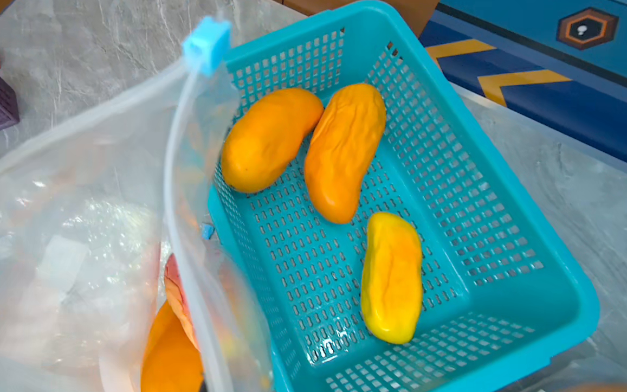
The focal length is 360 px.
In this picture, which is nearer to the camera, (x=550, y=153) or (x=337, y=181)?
(x=337, y=181)

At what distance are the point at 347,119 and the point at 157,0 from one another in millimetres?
356

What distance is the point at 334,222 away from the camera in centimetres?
42.2

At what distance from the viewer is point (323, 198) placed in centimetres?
40.9

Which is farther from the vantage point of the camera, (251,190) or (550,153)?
(550,153)

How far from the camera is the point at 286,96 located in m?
0.421

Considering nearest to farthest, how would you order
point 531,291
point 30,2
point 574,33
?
1. point 531,291
2. point 574,33
3. point 30,2

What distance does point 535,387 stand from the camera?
38.6cm

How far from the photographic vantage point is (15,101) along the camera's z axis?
0.429 metres

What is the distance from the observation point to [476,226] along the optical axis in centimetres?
41.4

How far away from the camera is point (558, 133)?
545 mm

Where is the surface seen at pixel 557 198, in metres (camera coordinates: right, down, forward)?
(0.267, 0.002, 0.505)

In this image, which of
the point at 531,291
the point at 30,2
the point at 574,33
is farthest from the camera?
the point at 30,2

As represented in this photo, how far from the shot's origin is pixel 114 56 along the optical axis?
48.0 centimetres

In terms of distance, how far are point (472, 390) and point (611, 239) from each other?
28.4 cm

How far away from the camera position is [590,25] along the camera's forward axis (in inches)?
17.32

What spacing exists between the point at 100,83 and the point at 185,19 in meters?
0.157

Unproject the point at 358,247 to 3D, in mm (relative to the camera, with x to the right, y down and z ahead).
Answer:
(44, 54, 443)

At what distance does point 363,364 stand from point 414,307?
0.240 ft

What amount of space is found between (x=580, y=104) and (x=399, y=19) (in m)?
0.246

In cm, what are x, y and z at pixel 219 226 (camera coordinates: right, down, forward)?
(-8.7, 2.5, 32.2)

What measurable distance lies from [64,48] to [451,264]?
58.4 centimetres
